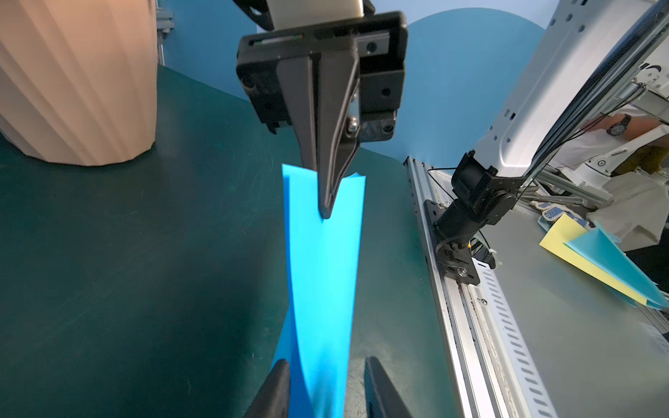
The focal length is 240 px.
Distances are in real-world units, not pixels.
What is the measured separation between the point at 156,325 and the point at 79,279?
80mm

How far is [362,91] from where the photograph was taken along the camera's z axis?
0.511ft

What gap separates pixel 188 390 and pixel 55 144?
11.38 inches

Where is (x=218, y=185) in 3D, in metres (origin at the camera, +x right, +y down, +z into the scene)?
(-0.165, -0.030, 0.338)

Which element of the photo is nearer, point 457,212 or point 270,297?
point 270,297

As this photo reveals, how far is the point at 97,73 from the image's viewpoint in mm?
236

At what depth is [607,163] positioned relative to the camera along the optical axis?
884mm

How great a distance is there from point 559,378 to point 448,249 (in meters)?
0.196

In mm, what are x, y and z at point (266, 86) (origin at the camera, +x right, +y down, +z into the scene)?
(-42, -70, 151)

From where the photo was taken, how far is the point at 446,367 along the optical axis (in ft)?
0.873

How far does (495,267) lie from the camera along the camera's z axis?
427mm

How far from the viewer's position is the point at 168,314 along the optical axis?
207mm

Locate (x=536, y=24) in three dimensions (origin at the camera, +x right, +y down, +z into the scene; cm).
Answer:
(40.6, -34.7, 50.8)

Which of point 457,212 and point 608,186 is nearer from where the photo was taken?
point 457,212

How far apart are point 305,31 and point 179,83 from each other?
19.92 inches

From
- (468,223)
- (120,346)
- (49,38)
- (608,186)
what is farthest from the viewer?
(608,186)

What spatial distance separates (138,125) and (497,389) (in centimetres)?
51.7

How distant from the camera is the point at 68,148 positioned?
263mm

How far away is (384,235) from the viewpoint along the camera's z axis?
0.389 metres

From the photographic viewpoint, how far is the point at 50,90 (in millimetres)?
224

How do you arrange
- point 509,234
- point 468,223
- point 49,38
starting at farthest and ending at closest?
point 509,234 > point 468,223 > point 49,38

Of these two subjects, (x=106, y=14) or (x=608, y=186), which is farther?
(x=608, y=186)

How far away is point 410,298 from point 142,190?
362 mm
